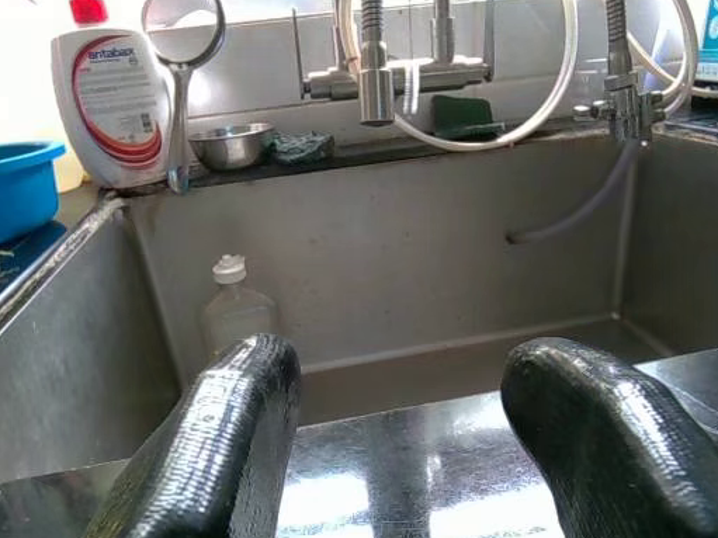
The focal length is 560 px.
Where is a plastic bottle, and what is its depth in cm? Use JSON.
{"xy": [110, 89], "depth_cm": 48.4}
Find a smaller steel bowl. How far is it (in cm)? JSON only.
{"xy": [238, 146], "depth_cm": 52.1}
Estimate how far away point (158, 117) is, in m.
0.507
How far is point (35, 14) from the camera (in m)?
0.476
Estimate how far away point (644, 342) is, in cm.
62.2
